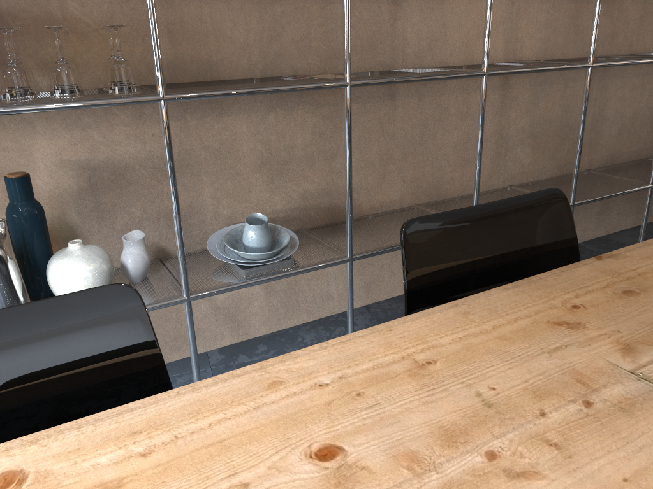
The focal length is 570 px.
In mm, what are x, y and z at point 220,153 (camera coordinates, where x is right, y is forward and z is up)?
(-367, 1967, 312)

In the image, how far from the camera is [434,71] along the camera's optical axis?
86.1 inches

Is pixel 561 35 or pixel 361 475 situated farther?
pixel 561 35

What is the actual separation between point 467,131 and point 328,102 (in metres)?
0.73

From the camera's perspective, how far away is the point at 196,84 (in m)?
1.74

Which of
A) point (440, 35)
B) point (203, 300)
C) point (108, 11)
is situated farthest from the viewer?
point (440, 35)

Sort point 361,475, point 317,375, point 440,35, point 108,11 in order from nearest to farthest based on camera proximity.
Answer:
1. point 361,475
2. point 317,375
3. point 108,11
4. point 440,35

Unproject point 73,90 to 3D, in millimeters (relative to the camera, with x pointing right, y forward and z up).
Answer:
(-632, 1414, 384)

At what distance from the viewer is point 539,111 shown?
8.83 feet

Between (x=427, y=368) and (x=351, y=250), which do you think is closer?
(x=427, y=368)

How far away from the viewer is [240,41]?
189 cm

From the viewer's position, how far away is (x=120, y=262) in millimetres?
1739

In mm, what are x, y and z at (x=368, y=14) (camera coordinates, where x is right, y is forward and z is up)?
(155, 2094, 847)

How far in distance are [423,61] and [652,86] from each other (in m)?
1.59

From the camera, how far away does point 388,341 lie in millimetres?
797

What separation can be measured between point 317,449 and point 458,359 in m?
0.25

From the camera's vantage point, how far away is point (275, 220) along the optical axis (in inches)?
84.7

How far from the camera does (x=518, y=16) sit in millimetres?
2456

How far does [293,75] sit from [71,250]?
0.96 meters

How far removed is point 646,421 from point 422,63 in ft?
6.22

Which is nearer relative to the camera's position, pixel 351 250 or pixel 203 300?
pixel 351 250

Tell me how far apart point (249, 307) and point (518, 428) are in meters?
1.67

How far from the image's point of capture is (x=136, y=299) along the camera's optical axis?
769mm
